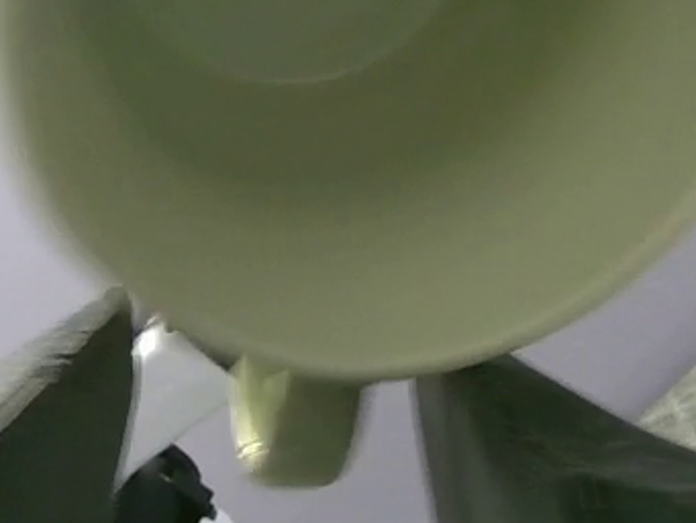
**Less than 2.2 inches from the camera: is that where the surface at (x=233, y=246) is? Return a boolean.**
false

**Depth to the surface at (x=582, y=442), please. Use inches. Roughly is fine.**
around 3 inches

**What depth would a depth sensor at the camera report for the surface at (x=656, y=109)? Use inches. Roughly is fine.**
around 4 inches

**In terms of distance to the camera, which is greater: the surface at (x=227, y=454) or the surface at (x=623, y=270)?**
the surface at (x=227, y=454)

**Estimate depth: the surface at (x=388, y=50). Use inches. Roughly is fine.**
around 5 inches

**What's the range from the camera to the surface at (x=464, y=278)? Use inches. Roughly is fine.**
around 4 inches

